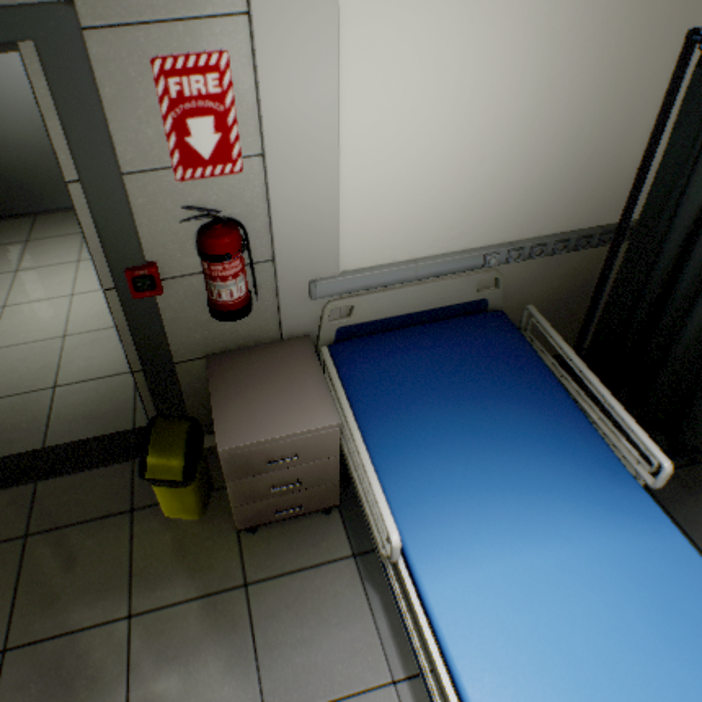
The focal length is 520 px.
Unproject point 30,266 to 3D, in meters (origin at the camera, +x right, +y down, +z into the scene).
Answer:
(-2.73, -0.72, 4.16)

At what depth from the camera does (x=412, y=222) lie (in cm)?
235

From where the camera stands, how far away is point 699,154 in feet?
7.09

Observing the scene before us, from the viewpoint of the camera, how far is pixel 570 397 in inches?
95.9

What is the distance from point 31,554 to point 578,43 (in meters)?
3.27

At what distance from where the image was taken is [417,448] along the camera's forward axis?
2222mm

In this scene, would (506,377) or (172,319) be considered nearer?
(172,319)

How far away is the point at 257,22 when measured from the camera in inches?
62.3

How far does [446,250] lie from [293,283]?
76 cm

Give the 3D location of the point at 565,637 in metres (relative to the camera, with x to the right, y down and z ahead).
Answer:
(0.64, 0.86, 1.77)

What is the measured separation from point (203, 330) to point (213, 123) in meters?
0.97

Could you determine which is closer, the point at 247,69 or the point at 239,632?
the point at 247,69

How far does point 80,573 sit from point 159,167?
1.86m

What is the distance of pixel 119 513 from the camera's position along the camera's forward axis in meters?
2.63

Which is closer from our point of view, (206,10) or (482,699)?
(206,10)

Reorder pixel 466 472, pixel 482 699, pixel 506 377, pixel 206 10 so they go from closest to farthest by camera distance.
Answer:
1. pixel 206 10
2. pixel 482 699
3. pixel 466 472
4. pixel 506 377

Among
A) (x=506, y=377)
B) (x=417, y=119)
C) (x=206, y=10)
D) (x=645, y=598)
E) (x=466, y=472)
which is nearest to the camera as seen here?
(x=206, y=10)

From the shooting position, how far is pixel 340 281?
239cm

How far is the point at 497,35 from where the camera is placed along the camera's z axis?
1888 mm

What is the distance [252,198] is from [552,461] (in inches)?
62.7

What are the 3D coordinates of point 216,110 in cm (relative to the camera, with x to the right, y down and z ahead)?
(-48, -87, 175)

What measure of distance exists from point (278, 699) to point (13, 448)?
1.94m

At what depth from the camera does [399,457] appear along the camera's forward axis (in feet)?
7.18
